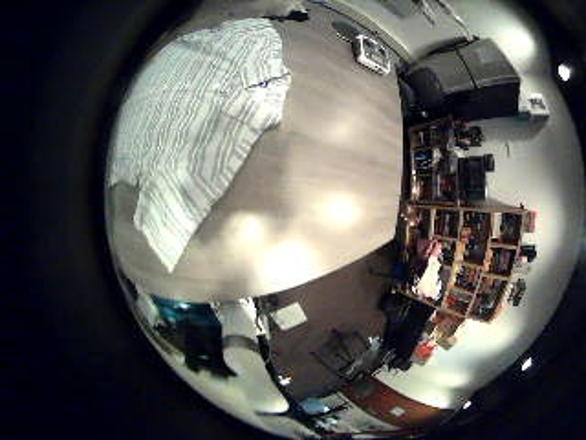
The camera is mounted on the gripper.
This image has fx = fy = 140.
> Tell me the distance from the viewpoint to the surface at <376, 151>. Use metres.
0.442 metres
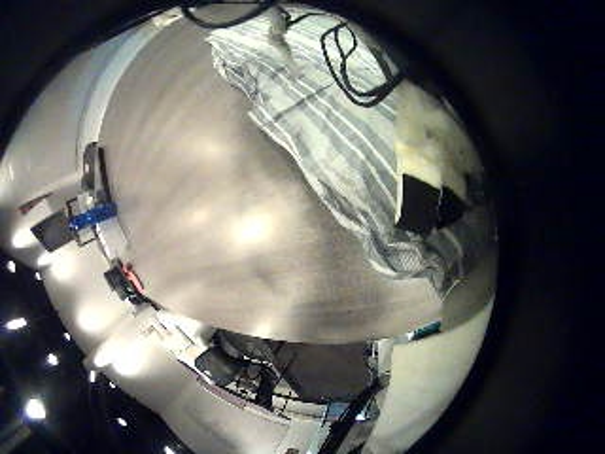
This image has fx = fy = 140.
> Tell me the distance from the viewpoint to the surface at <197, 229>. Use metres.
0.277 metres
